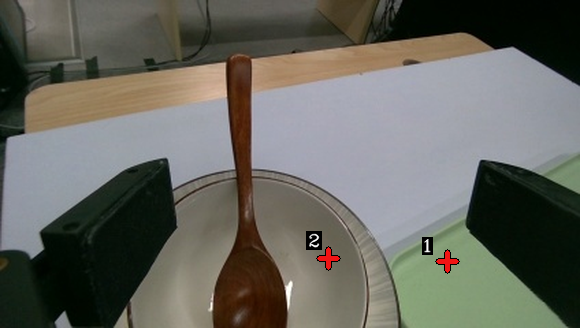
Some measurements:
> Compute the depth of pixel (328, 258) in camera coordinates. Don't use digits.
eighteen centimetres
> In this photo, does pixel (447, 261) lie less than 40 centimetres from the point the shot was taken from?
yes
